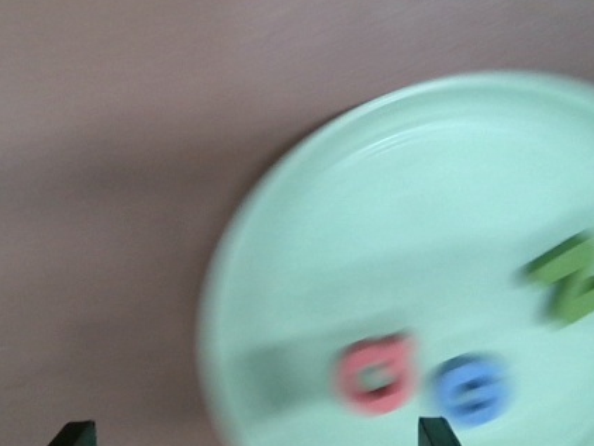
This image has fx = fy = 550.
(1) Shifting the red letter at x=373, y=374 which way, left or right in the camera view, would widen the horizontal gap between it and the blue letter at x=470, y=391? Format: JSON
Solution: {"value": "left"}
(2) Drawing a vertical divider line midway between the blue letter at x=470, y=391 and the green letter at x=574, y=277, which side of it is the green letter at x=574, y=277 on, right or left? Format: JSON
Solution: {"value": "right"}
(3) Which of the green letter at x=574, y=277 or the blue letter at x=470, y=391 has the larger y coordinate if y increases upward in the image? Format: JSON
Solution: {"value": "the green letter"}
(4) Viewing this photo on a small screen that starts at the top and scrolls down, which of the red letter at x=373, y=374 or the green letter at x=574, y=277 comes into view first? Format: JSON
Solution: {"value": "the green letter"}
(5) If some code reports x(the green letter at x=574, y=277) < x(the red letter at x=373, y=374) for this photo, which way across the image, left or right, does its x-axis run? Format: JSON
Solution: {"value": "left"}
